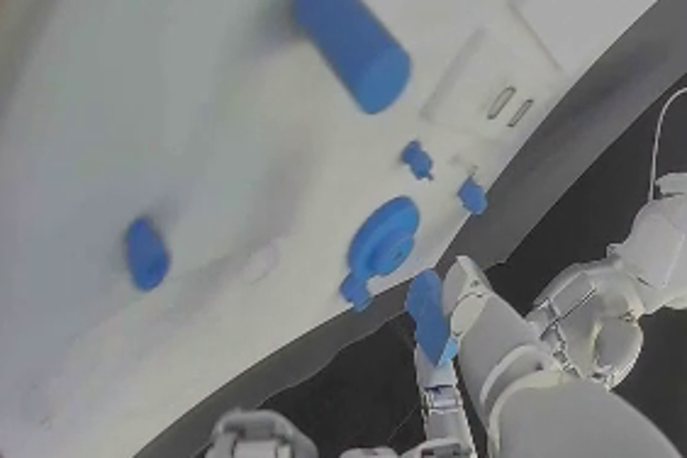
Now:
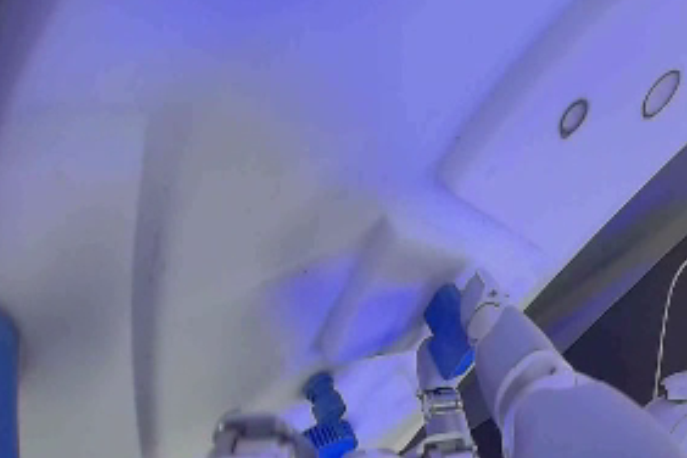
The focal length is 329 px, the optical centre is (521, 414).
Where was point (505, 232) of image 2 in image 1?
[537, 48]
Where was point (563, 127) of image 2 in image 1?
out of view
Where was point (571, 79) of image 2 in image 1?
out of view
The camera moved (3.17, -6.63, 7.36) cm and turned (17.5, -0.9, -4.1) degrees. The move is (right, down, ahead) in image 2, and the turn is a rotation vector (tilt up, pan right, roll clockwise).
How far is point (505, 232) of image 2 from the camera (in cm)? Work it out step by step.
In image 1: (537, 48)
Lens distortion: too large to triangulate
Depth by eye ≈ 13.9 cm
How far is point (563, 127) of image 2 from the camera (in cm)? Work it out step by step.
In image 1: out of view, so can't triangulate
Depth by eye ≈ 9.6 cm
